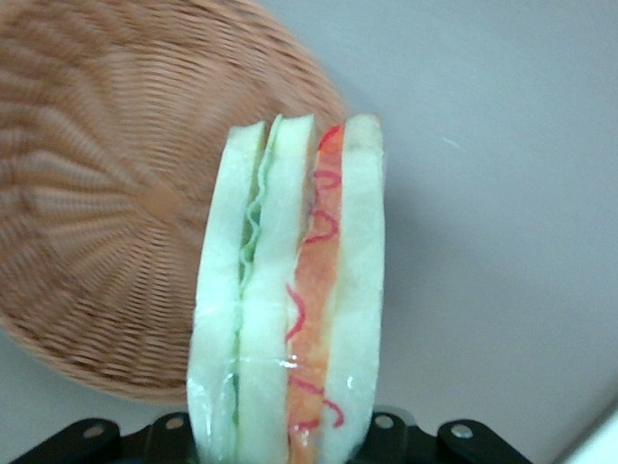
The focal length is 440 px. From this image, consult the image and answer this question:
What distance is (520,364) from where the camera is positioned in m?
0.353

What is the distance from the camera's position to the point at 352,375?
0.103 metres

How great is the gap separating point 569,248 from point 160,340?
1.064 feet

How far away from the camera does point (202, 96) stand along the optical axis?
31.0cm

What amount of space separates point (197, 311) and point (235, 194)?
1.40 inches

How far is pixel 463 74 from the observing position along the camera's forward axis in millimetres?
300

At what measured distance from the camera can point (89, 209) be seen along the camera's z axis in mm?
341

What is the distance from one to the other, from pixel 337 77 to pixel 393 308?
180mm

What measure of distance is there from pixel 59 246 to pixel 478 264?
32.5cm

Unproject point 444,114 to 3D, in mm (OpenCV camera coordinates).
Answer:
(96, -82, 309)

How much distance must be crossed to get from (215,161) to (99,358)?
174 millimetres

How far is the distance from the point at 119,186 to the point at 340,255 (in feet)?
0.878

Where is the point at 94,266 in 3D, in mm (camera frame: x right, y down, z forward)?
(-169, 28, 354)

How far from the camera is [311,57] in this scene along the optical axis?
25.7 cm

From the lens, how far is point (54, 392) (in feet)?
1.337

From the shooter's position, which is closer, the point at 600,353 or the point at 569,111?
the point at 569,111

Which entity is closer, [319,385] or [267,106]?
[319,385]

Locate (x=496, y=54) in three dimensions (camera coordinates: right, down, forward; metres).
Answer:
(0.126, -0.120, 0.295)

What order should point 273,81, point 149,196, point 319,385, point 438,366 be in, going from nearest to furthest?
point 319,385
point 273,81
point 149,196
point 438,366

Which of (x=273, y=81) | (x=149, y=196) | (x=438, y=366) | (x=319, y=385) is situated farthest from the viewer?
(x=438, y=366)

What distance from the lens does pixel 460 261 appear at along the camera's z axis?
335 mm

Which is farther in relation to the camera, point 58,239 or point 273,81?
point 58,239

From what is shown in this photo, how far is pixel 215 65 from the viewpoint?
304 millimetres
